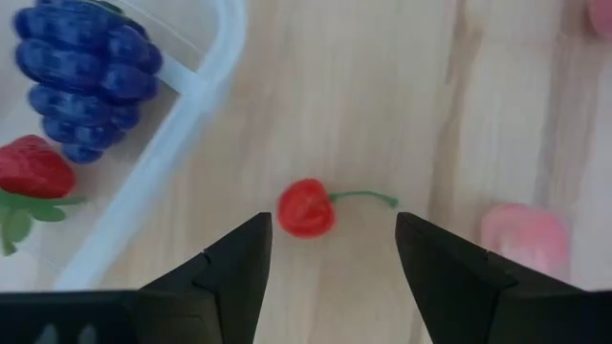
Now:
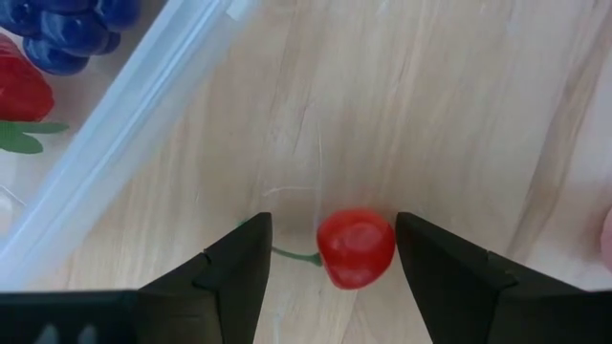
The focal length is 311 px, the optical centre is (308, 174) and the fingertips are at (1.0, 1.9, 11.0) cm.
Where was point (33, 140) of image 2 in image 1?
[60, 211]
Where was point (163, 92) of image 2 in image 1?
[168, 166]
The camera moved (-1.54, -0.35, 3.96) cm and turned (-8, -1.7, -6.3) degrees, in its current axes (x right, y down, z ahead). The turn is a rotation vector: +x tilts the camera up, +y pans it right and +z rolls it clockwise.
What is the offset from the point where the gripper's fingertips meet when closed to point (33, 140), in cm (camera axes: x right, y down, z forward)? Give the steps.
Same point in image 1: (60, 211)
Lens distortion: small
With the camera's turn undone = (60, 211) rotated by (8, 1.7, 6.3) degrees = (75, 141)
Parallax in x = 75 - 33 = 42 px
Pixels from centre = 75 - 308 = -233 px
Depth = (focal length * move right - pixels from centre * move ahead) / parallax = (311 * (-1.54) - (-233) * 3.96) / 42 = (-478.94 - (-922.68)) / 42 = 443.74 / 42 = 10.6 cm
Right of the camera = (x - centre x) * depth / focal length = (33 - 308) * 10.6 / 311 = -9.4 cm
Down from the camera = (y - centre y) * depth / focal length = (140 - 174) * 10.6 / 311 = -1.2 cm
From the fingertips = (right, down, depth) - fingertips = (-9.4, -1.2, 10.6) - (1.0, 1.9, 11.0) = (-10.4, -3.1, -0.4) cm
Is that point where the fingertips would close? no
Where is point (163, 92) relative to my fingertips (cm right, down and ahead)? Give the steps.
Same point in image 1: (168, 166)
Lens distortion: too large to triangulate
Depth ~ 11.3 cm
Right of the camera = (x - centre x) * depth / focal length = (163 - 308) * 11.3 / 311 = -5.3 cm
Down from the camera = (y - centre y) * depth / focal length = (92 - 174) * 11.3 / 311 = -3.0 cm
From the fingertips = (right, down, depth) - fingertips = (-5.3, -3.0, 11.3) - (1.0, 1.9, 11.0) = (-6.3, -4.9, 0.3) cm
Is that point where the fingertips would close? no
